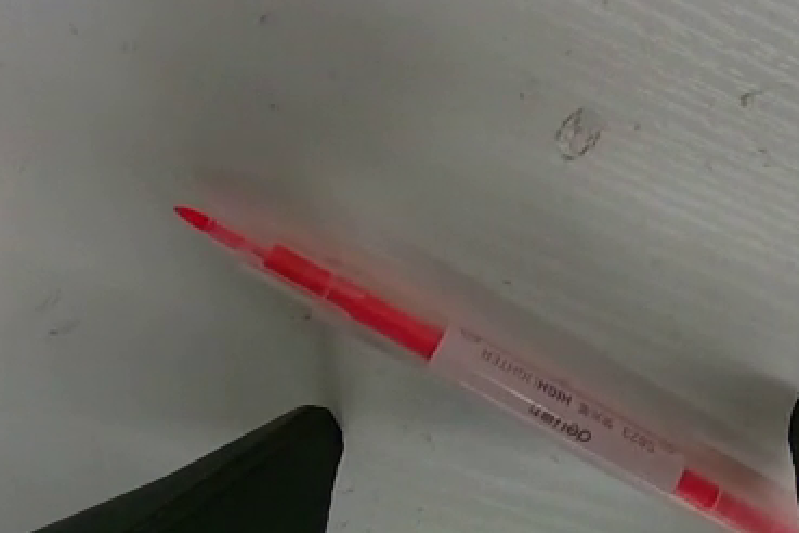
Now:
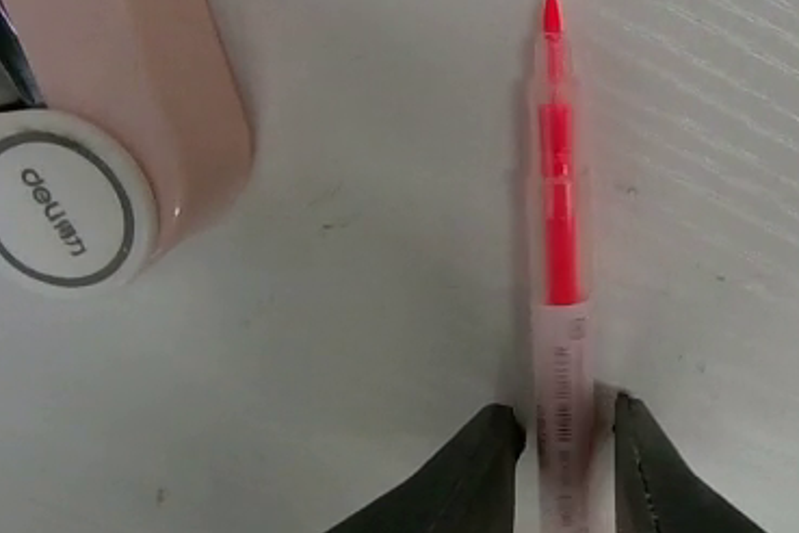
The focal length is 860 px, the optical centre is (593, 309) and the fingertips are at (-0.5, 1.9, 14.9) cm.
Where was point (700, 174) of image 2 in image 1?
[390, 266]
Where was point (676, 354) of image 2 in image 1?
[403, 424]
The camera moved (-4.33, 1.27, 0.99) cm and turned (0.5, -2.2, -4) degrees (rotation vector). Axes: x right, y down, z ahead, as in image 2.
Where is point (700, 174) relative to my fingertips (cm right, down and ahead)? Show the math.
Same point in image 1: (390, 266)
Lens distortion: small
Corrected for the turn = (390, 266) rotated by (-0.5, 2.2, 4) degrees = (428, 261)
Parallax in x = 428 − 700 = -272 px
Pixels from centre = 428 − 593 = -165 px
Depth = (focal length × move right − pixels from centre × move ahead) / parallax = (860 × (-4.33) − (-165) × 0.99) / (-272) = (-3723.8 − (-163.35)) / (-272) = -3560.45 / (-272) = 13.1 cm
Right of the camera = (x − centre x) × depth / focal length = (700 − 593) × 13.1 / 860 = 1.6 cm
Down from the camera = (y − centre y) × depth / focal length = (174 − 309) × 13.1 / 860 = -2.1 cm
From the fingertips = (right, down, depth) − fingertips = (1.6, -2.1, 13.1) − (-0.5, 1.9, 14.9) = (2.1, -4.0, -1.8) cm
Between the fingers? no
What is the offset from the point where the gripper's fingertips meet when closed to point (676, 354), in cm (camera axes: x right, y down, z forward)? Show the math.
Same point in image 1: (403, 424)
Lens distortion: small
Corrected for the turn = (403, 424) rotated by (-0.5, 2.2, 4) degrees = (429, 418)
Parallax in x = 429 − 676 = -247 px
Pixels from centre = 429 − 593 = -164 px
Depth = (focal length × move right − pixels from centre × move ahead) / parallax = (860 × (-4.33) − (-164) × 0.99) / (-247) = (-3723.8 − (-162.36)) / (-247) = -3561.44 / (-247) = 14.4 cm
Right of the camera = (x − centre x) × depth / focal length = (676 − 593) × 14.4 / 860 = 1.4 cm
Down from the camera = (y − centre y) × depth / focal length = (354 − 309) × 14.4 / 860 = 0.8 cm
From the fingertips = (right, down, depth) − fingertips = (1.4, 0.8, 14.4) − (-0.5, 1.9, 14.9) = (1.9, -1.1, -0.5) cm
Between the fingers? maybe
